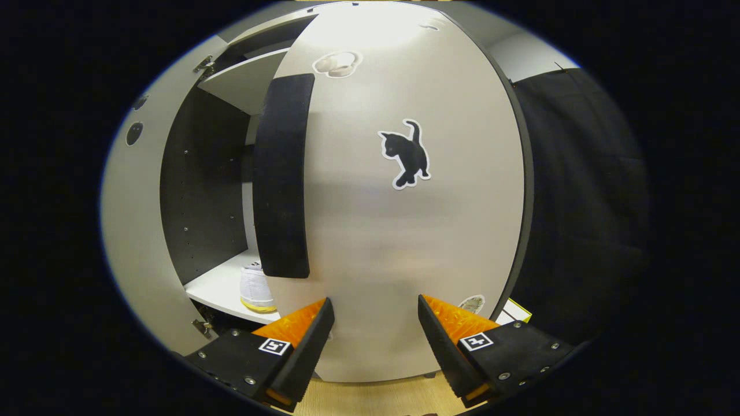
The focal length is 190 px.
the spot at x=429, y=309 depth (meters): 0.119
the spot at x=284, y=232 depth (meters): 0.110
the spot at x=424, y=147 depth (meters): 0.131
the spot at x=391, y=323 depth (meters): 0.154
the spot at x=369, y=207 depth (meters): 0.135
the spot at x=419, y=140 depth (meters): 0.130
